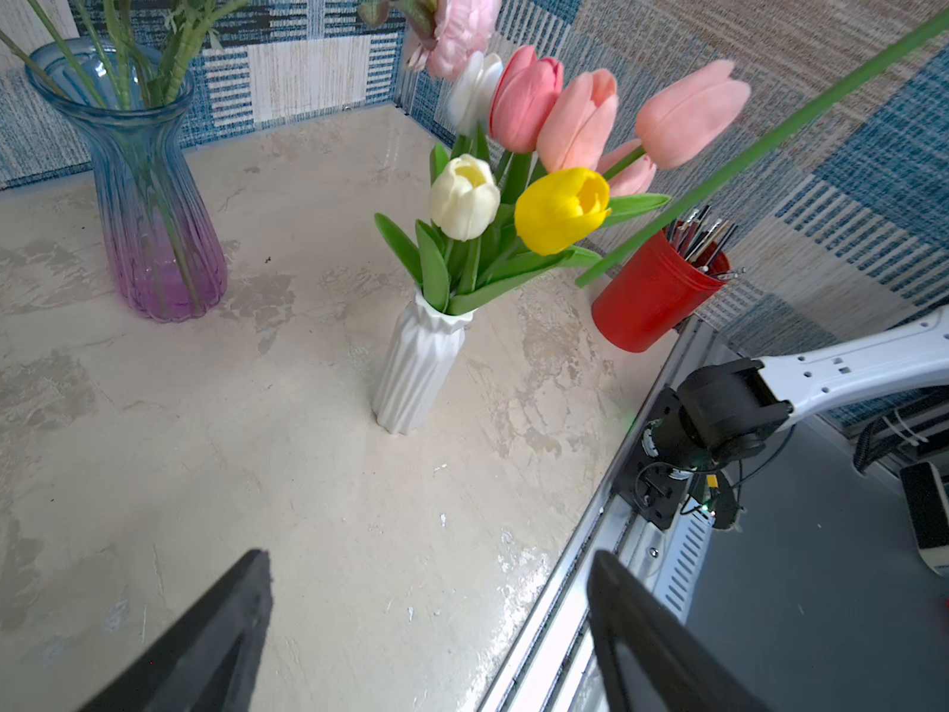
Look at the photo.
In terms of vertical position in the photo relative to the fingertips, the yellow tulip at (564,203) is further up.
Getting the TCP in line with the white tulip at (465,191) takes 1.5 centimeters to the right and 6.4 centimeters up.
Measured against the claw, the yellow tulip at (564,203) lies right.
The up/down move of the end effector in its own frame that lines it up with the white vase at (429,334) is 4.6 centimeters down.
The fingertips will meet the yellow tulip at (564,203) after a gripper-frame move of 5.8 centimeters to the right, 6.1 centimeters up and 12.0 centimeters forward.
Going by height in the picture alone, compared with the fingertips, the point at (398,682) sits lower.
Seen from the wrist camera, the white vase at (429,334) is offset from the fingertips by 0.3 centimeters to the left.
